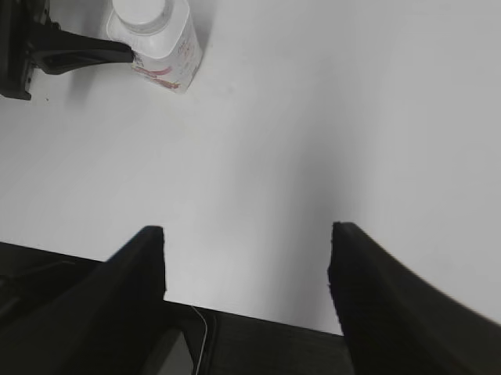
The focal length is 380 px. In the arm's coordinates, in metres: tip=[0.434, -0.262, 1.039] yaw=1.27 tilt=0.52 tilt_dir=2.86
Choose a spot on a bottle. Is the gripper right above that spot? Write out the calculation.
Bottle: pixel (165, 47)
Going straight down, the gripper lands at: (247, 223)
Gap right in the picture ≈ -0.063 m
Gap up in the picture ≈ 0.141 m
Picture right, in the arm's axes = (cos(yaw), sin(yaw)) = (cos(1.27), sin(1.27)) = (0.296, 0.955)
Picture up, in the arm's axes = (-sin(yaw), cos(yaw)) = (-0.955, 0.296)
Move = gap right · picture right + gap up · picture up = -0.063 · (0.296, 0.955) + 0.141 · (-0.955, 0.296) = (-0.153, -0.018) m
New position = tip + move = (0.434, -0.262) + (-0.153, -0.018) = (0.281, -0.280) m
Length of the move = √((-0.153)² + (-0.018)²) = 0.154 m
Lined up (within 0.02 m)? 0.154 ≥ 0.02, so no
